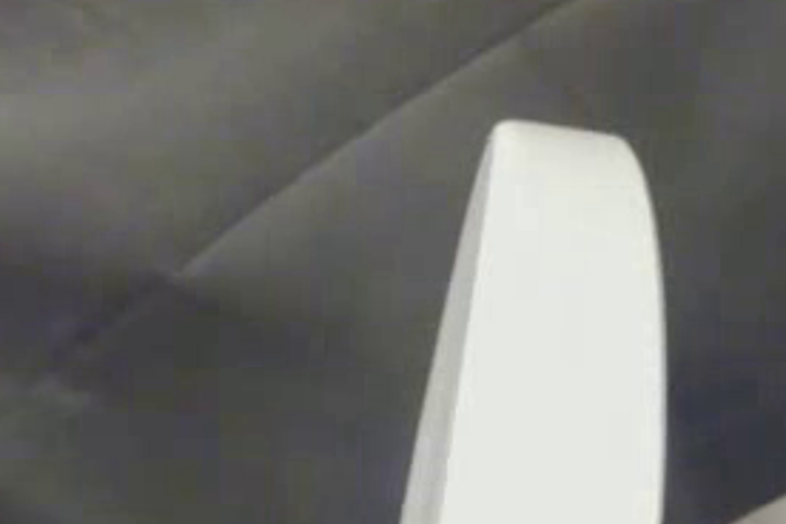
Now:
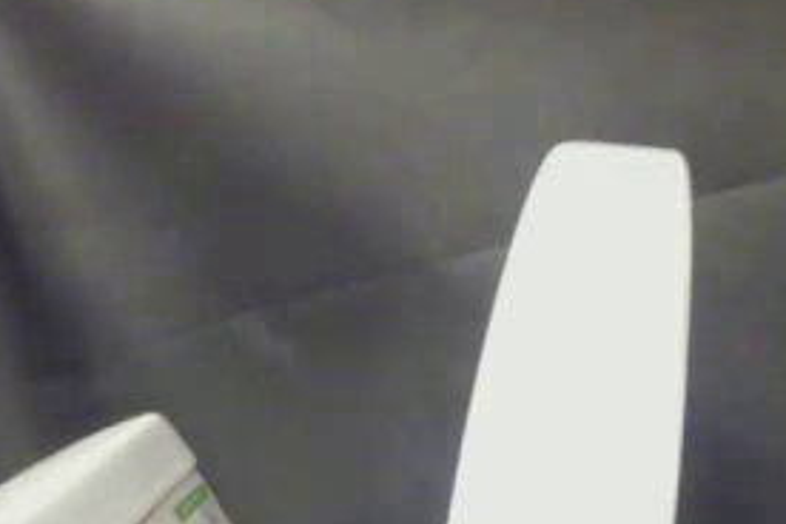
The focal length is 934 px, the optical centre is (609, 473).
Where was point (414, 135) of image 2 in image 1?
[108, 165]
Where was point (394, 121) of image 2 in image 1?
[81, 159]
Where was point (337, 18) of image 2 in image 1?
out of view
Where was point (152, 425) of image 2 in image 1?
out of view
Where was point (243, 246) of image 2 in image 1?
[8, 320]
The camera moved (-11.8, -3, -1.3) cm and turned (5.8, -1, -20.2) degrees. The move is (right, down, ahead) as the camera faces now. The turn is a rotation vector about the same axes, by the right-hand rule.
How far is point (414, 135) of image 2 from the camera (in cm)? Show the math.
In image 1: (108, 165)
Lens distortion: too large to triangulate
Depth by eye ≈ 62.9 cm
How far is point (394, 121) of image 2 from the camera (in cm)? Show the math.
In image 1: (81, 159)
Lens distortion: too large to triangulate
Depth by eye ≈ 62.5 cm
